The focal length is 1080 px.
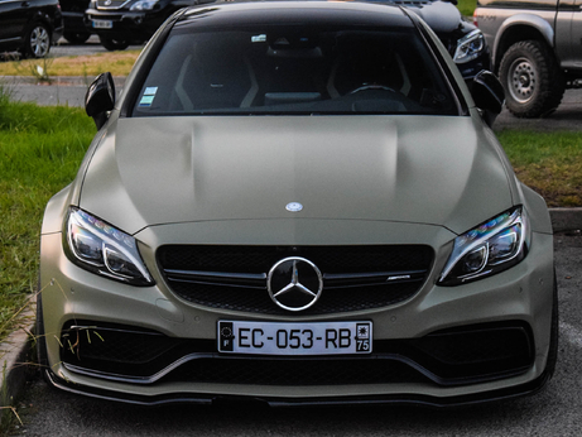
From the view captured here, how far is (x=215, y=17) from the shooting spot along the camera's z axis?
17.9 ft

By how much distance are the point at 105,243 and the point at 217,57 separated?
5.54ft

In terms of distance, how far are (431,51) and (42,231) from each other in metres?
2.15

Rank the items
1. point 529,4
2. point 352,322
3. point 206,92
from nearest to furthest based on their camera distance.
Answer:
1. point 352,322
2. point 206,92
3. point 529,4

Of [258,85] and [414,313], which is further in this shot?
[258,85]

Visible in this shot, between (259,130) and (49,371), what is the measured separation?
133 cm

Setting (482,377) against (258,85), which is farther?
(258,85)

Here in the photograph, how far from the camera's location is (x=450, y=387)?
375cm

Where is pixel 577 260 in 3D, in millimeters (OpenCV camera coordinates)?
(1704, 251, 6465)

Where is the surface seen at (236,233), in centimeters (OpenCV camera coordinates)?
(-19, 5, 368)

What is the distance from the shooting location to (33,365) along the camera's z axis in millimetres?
4407

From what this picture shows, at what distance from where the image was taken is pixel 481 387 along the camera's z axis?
3.79 m

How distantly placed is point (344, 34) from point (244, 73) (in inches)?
22.6

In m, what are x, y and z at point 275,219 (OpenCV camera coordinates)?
(-0.05, 0.00, 3.74)

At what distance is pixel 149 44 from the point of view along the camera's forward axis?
536cm

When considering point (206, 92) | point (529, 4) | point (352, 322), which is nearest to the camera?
point (352, 322)

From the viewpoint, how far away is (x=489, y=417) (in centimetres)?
400

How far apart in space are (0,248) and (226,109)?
5.79ft

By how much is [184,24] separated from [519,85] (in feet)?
23.1

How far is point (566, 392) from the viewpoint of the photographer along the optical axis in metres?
4.26

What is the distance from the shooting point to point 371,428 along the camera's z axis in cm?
387

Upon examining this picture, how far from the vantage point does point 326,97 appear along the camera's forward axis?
5000 millimetres
